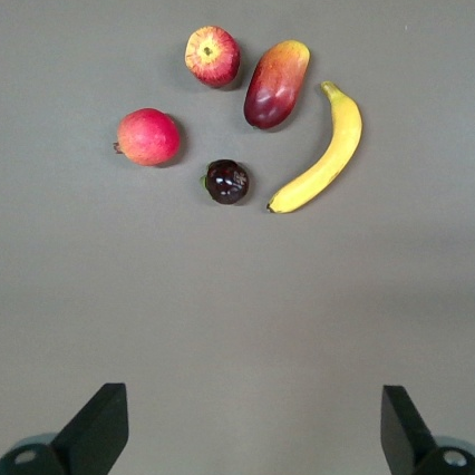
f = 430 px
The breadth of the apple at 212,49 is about 0.073 m.
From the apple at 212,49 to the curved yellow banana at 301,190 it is 0.210 m.
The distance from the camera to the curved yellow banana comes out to 0.584 m.
